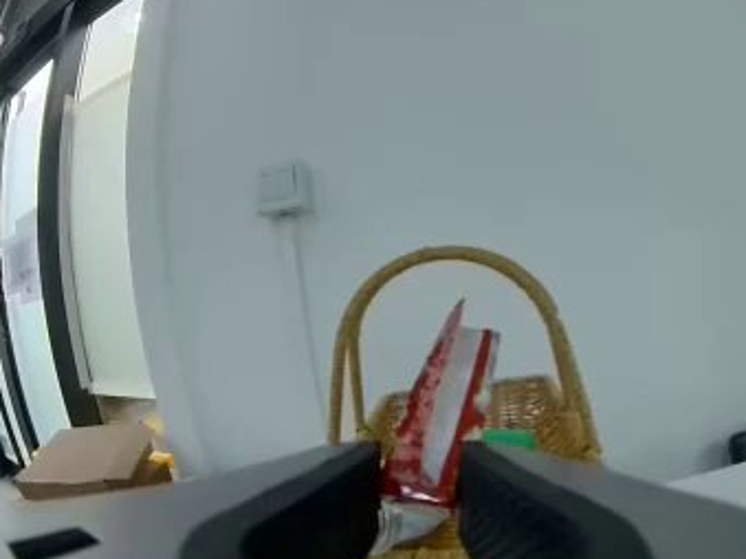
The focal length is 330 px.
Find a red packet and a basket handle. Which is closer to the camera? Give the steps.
Red packet: pixel (447, 406), depth: about 11.7 cm
Basket handle: pixel (348, 335), depth: about 20.3 cm
Compare the depths: 11.7 < 20.3
Answer: red packet
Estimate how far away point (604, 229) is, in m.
0.490
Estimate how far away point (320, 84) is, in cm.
51.8
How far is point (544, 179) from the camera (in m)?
0.495
